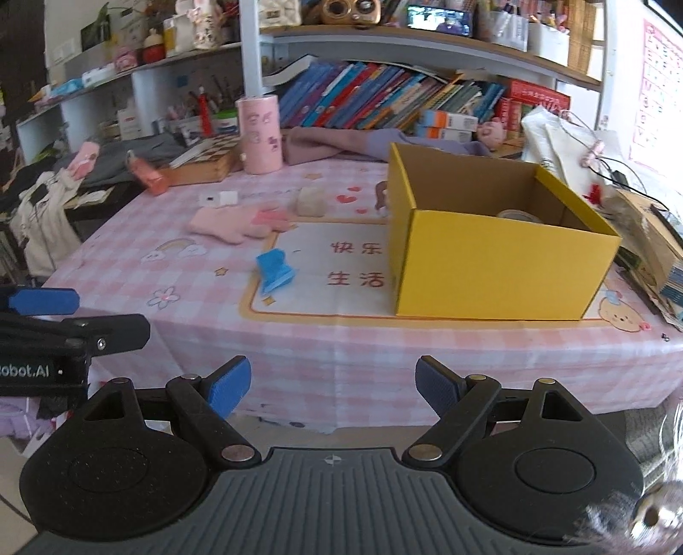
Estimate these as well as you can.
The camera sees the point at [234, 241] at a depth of 0.405 meters.
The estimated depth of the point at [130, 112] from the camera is 0.771 meters.
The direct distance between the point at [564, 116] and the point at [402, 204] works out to 0.782 meters.
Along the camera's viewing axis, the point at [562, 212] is 0.322 meters out.
